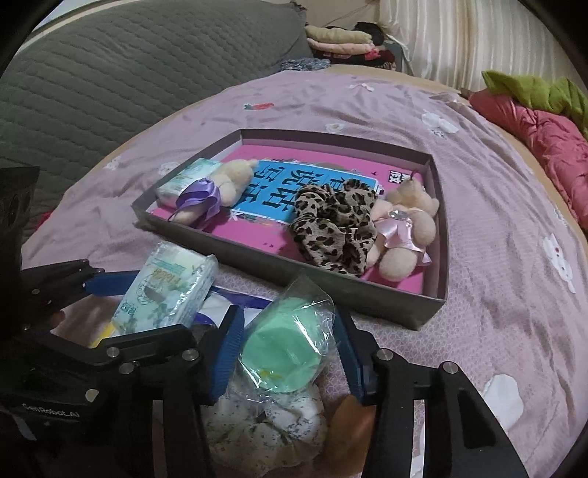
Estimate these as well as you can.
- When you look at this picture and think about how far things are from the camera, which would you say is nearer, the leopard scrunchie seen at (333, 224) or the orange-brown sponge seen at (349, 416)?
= orange-brown sponge
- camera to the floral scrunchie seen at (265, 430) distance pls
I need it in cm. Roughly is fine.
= 9
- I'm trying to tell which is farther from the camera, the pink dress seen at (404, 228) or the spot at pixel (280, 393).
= pink dress seen at (404, 228)
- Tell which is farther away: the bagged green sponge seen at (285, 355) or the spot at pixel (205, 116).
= spot at pixel (205, 116)
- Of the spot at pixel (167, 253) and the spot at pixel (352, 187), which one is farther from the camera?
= spot at pixel (352, 187)
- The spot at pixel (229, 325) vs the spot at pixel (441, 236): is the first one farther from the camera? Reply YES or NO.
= NO
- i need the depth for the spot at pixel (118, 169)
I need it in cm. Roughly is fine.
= 33
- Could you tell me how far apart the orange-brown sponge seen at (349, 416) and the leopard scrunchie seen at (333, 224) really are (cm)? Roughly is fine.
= 11
